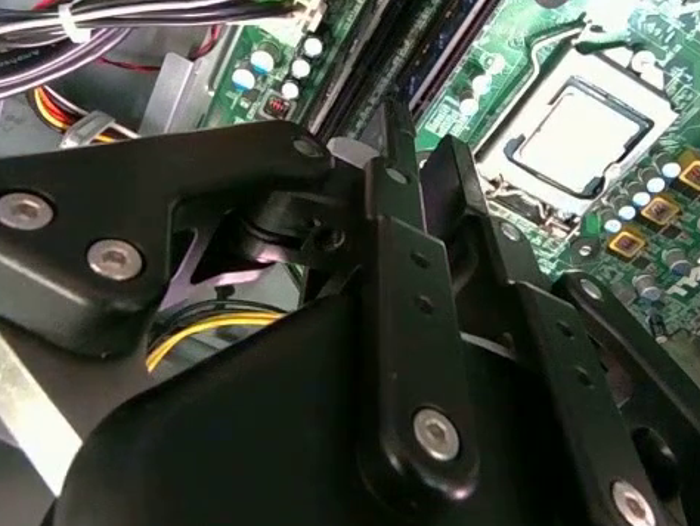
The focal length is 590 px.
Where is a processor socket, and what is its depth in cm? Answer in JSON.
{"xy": [585, 121], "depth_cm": 20.0}
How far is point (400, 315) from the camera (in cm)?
8.0
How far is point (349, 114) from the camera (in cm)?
20.4
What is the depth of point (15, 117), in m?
0.19
